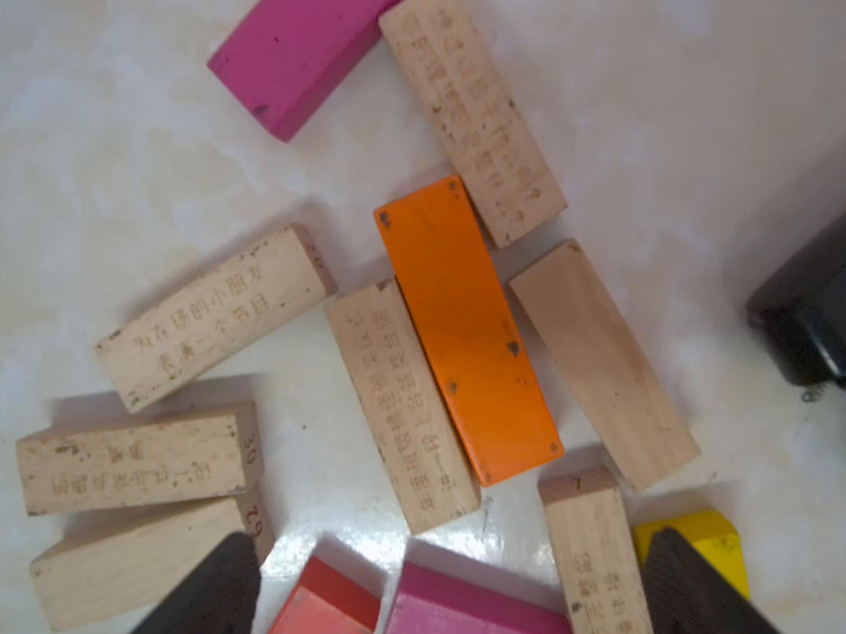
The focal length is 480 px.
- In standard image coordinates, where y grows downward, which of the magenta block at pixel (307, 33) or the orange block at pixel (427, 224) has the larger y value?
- the orange block
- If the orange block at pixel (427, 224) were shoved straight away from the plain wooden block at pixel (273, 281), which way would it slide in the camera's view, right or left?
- right
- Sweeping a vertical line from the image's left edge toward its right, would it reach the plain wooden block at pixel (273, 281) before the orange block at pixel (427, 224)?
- yes
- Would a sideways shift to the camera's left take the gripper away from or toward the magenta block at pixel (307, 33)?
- toward
